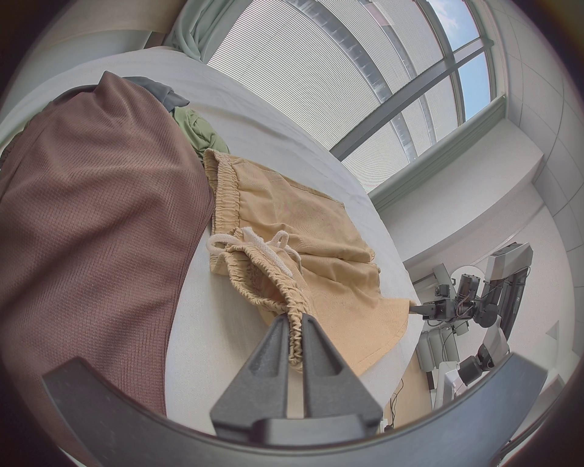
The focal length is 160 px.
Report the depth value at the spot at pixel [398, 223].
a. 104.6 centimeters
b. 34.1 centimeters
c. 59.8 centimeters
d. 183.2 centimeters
d.
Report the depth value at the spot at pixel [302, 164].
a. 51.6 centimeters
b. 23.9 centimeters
a.
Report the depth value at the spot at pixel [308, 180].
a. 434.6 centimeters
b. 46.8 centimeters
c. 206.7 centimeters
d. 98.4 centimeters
b.
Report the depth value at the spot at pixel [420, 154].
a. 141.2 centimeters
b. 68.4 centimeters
a.
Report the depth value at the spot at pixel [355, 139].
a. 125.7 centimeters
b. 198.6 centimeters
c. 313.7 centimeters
a.
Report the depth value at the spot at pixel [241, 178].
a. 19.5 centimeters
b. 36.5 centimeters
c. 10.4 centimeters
a.
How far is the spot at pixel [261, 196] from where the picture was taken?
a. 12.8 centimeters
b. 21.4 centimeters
b.
